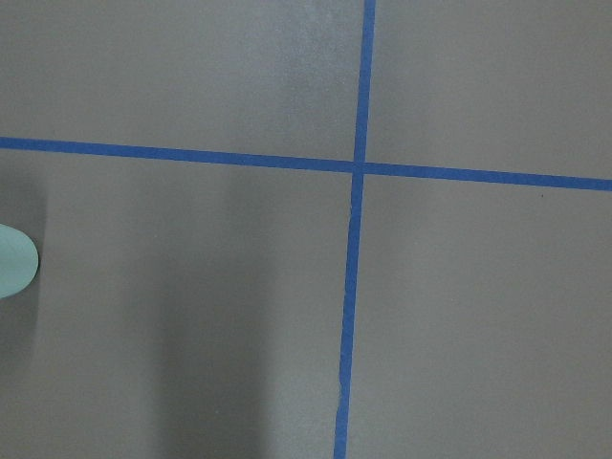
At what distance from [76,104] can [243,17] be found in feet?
0.544

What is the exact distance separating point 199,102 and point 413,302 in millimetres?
255

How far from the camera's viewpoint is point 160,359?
1.222ft

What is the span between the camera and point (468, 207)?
38.3 cm

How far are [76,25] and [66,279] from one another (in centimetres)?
22.6

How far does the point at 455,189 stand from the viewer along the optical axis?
0.384 meters

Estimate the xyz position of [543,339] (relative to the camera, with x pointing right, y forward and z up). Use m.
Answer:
(0.203, 0.376, -0.096)

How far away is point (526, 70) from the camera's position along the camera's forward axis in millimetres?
392

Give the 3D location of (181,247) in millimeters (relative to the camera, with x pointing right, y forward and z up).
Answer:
(-107, 379, -17)

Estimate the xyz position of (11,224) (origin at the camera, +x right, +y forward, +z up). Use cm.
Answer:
(-25.4, 38.0, 0.3)

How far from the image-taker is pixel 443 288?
0.378 meters

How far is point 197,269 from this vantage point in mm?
378

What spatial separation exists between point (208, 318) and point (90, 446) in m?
0.144

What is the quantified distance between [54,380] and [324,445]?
0.765ft

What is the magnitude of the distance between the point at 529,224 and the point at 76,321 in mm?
398

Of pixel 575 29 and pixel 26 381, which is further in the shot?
pixel 575 29

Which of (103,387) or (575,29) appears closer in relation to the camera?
(103,387)

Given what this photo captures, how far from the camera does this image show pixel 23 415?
1.208 feet

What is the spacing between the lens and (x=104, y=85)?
1.275ft

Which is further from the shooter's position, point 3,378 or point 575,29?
point 575,29

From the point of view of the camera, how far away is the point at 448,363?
37.4cm
